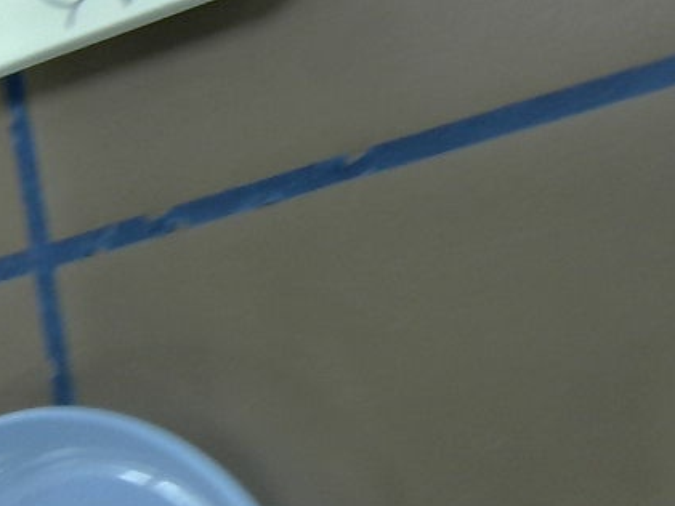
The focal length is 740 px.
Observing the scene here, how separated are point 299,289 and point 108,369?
83mm

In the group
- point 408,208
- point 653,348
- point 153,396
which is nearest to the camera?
point 653,348

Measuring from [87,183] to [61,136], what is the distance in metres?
0.023

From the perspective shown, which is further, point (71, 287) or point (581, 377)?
point (71, 287)

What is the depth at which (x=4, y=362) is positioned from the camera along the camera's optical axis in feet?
0.996

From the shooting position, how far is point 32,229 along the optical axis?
0.304 metres

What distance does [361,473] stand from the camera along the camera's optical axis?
257mm

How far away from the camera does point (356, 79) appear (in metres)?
0.270

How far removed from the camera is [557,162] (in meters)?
0.248

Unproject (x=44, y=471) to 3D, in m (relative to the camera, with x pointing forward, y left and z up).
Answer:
(0.286, 0.111, -0.083)

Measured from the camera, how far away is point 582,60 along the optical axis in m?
0.248

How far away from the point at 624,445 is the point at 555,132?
0.106 meters

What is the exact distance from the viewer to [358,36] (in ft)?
0.890

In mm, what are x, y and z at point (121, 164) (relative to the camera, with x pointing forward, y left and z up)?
(295, 85, 35)

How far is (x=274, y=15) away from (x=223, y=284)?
0.339ft

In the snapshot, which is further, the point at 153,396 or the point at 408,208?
the point at 153,396

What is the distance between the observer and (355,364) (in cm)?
26.2

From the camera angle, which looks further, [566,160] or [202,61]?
[202,61]

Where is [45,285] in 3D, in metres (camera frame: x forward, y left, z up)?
(0.301, 0.116, -0.013)

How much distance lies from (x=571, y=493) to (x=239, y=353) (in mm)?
125

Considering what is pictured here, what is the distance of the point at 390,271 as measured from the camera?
0.262 metres

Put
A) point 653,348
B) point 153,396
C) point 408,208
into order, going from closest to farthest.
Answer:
point 653,348
point 408,208
point 153,396

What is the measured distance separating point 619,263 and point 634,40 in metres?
0.074
